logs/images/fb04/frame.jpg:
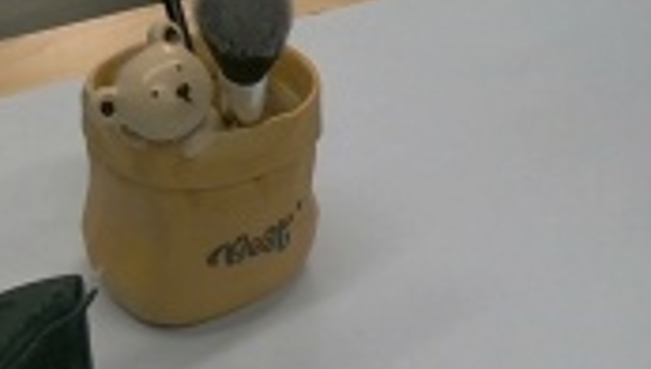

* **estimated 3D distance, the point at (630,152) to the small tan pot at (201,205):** 240mm
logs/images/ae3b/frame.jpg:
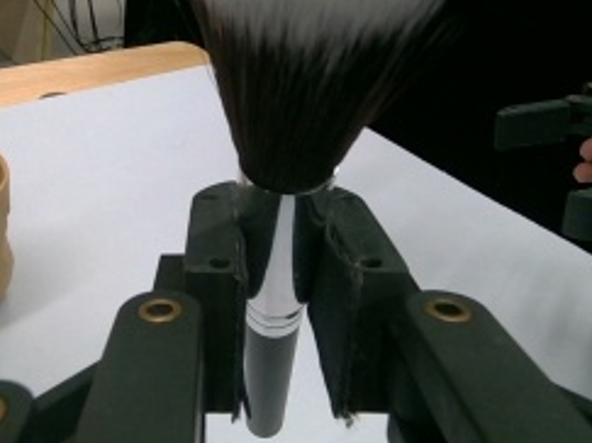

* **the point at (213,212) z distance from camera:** 94mm
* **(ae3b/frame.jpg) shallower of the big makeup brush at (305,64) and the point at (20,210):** The big makeup brush at (305,64)
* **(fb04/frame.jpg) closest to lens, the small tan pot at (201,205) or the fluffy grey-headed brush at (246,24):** The fluffy grey-headed brush
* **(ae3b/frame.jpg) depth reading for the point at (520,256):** 476mm
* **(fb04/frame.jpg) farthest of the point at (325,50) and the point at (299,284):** The point at (325,50)
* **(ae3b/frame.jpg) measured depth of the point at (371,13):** 66mm
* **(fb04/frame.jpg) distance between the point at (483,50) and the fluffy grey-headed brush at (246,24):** 306mm
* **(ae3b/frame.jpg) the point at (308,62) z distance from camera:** 68mm
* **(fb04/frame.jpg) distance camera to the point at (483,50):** 483mm
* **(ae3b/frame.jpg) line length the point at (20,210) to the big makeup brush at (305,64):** 310mm
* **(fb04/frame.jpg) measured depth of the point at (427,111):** 423mm
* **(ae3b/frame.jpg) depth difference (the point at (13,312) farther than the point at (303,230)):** 177mm
